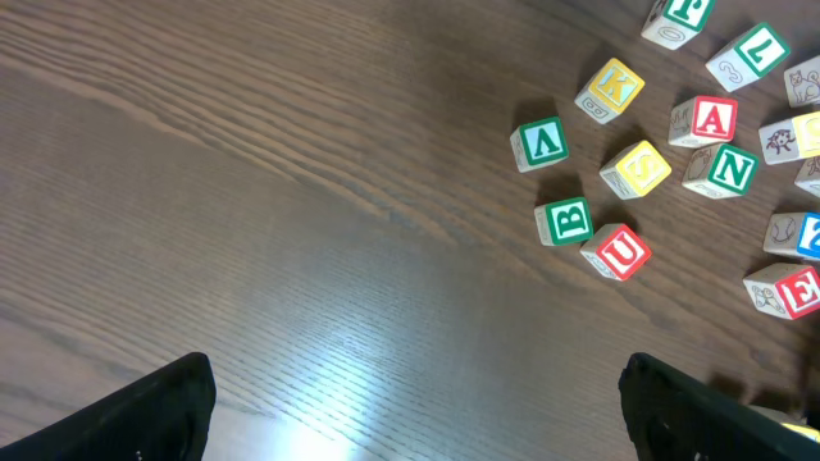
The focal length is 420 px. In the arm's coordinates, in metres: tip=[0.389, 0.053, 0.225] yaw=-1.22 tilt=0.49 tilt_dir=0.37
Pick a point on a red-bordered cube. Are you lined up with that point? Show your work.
Red-bordered cube: pixel (616, 251)
Where the gripper would land: (413, 283)
Gap right in the image ≈ 0.144 m
Gap up in the image ≈ 0.027 m
Image right, in the arm's axes = (cos(yaw), sin(yaw)) = (cos(-1.22), sin(-1.22)) = (0.344, -0.939)
Image up, in the arm's axes = (-sin(yaw), cos(yaw)) = (0.939, 0.344)
Move = gap right * image right + gap up * image up = 0.144 * (0.344, -0.939) + 0.027 * (0.939, 0.344) = (0.075, -0.126) m
Target = tip + move = (0.389, 0.053) + (0.075, -0.126) = (0.464, -0.073) m
Length of the move = sqrt(0.075^2 + (-0.126)^2) = 0.147 m
Lined up (within 0.02 m)? 0.147 >= 0.02, so no
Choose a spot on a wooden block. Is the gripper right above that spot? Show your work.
Wooden block: pixel (607, 95)
Where the gripper would land: (413, 283)
Gap right in the image ≈ 0.138 m
Gap up in the image ≈ 0.139 m
Image right, in the arm's axes = (cos(yaw), sin(yaw)) = (cos(-1.22), sin(-1.22)) = (0.344, -0.939)
Image up, in the arm's axes = (-sin(yaw), cos(yaw)) = (0.939, 0.344)
Move = gap right * image right + gap up * image up = 0.138 * (0.344, -0.939) + 0.139 * (0.939, 0.344) = (0.178, -0.082) m
Target = tip + move = (0.389, 0.053) + (0.178, -0.082) = (0.567, -0.029) m
Length of the move = sqrt(0.178^2 + (-0.082)^2) = 0.196 m
Lined up (within 0.02 m)? 0.196 >= 0.02, so no
